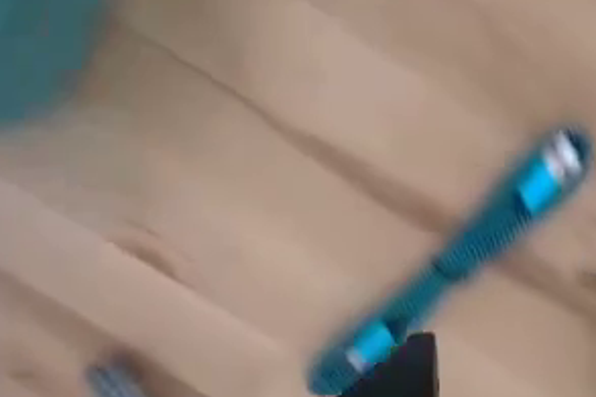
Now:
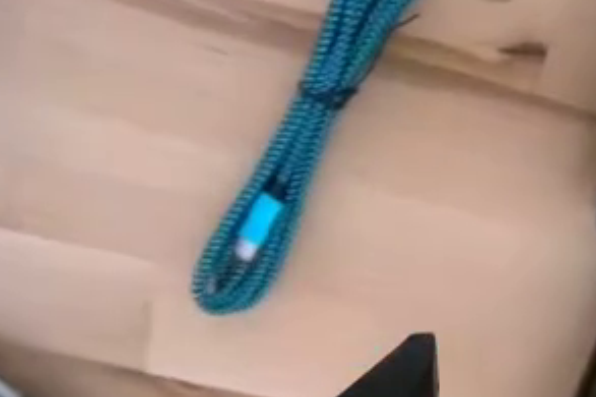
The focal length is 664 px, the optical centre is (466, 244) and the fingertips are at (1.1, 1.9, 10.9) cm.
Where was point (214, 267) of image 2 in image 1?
[325, 362]
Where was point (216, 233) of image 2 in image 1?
[336, 338]
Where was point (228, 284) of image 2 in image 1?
[332, 377]
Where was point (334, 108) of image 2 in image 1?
[449, 280]
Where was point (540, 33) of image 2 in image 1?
out of view
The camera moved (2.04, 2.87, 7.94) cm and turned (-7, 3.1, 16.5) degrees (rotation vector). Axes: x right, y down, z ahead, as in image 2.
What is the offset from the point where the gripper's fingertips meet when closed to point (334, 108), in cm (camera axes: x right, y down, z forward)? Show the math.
In image 1: (449, 280)
Lens distortion: small
With the camera's turn undone = (449, 280) rotated by (7, -3.1, -16.5) degrees = (413, 208)
Shift in y = 208 − 108 = 100 px
Pixels from centre = 208 − 244 = -36 px
Depth = (focal length × move down − pixels from centre × move ahead) / shift = (664 × 2.87 − (-36) × 7.94) / 100 = (1905.68 − (-285.84)) / 100 = 2191.52 / 100 = 21.9 cm
Right of the camera = (x − centre x) × depth / focal length = (334 − 466) × 21.9 / 664 = -4.4 cm
Down from the camera = (y − centre y) × depth / focal length = (108 − 244) × 21.9 / 664 = -4.5 cm
From the fingertips = (right, down, depth) − fingertips = (-4.4, -4.5, 21.9) − (1.1, 1.9, 10.9) = (-5.5, -6.4, 11.0) cm
Between the fingers? no
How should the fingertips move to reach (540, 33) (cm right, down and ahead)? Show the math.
In image 1: out of view, so can't triangulate
Depth ≈ 21.7 cm
Right of the camera = (x − centre x) × depth / focal length = (540 − 466) × 21.7 / 664 = 2.4 cm
Down from the camera = (y − centre y) × depth / focal length = (33 − 244) × 21.7 / 664 = -6.9 cm
From the fingertips = (right, down, depth) − fingertips = (2.4, -6.9, 21.7) − (1.1, 1.9, 10.9) = (1.3, -8.8, 10.8) cm
Between the fingers? no
